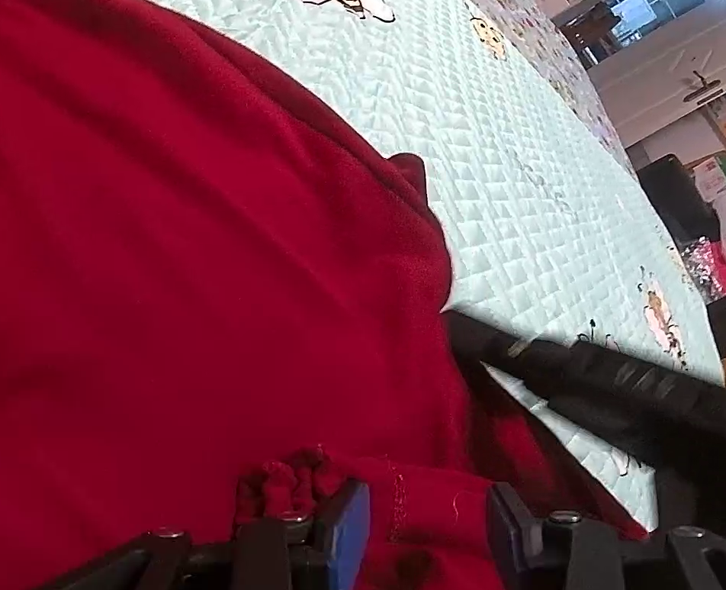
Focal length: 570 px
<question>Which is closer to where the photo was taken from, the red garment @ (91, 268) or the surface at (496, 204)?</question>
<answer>the red garment @ (91, 268)</answer>
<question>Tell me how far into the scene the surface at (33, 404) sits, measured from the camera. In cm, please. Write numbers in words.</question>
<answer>eleven centimetres</answer>
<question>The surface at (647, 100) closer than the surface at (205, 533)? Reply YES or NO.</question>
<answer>NO</answer>
